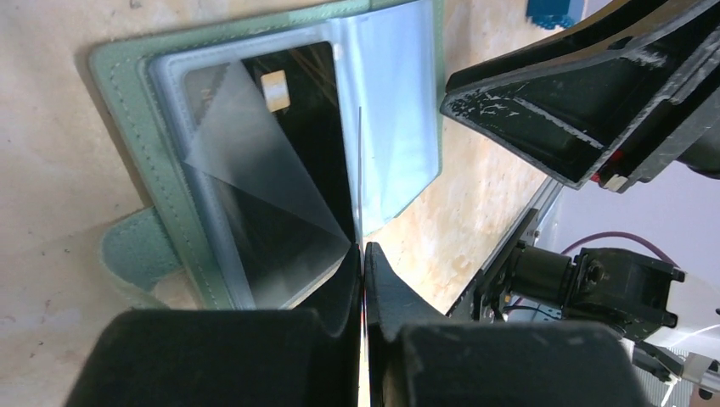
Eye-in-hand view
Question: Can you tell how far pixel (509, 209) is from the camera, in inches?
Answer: It's about 16.3 inches away.

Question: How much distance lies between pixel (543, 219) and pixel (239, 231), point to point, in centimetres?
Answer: Looks like 55.5 centimetres.

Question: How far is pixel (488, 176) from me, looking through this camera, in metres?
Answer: About 0.327 metres from the camera.

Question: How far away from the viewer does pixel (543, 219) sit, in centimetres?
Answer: That's 57.0 centimetres.

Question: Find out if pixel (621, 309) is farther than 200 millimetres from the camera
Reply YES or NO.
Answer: YES.

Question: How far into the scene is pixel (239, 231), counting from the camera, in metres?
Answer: 0.114 metres from the camera.

